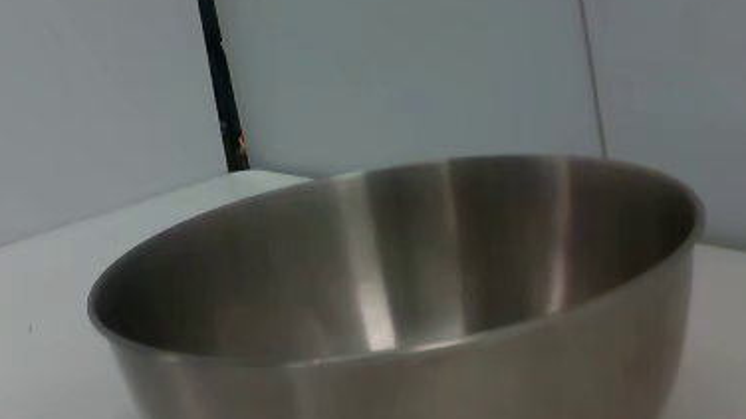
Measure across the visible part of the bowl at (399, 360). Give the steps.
True span ≈ 17.8 cm
Opposite edges: (137, 403), (685, 322)
Span in pixels = √((685 - 137)² + (403 - 322)²) = 554 px
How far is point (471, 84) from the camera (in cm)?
76.1
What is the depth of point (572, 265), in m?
0.476
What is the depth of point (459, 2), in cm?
75.0
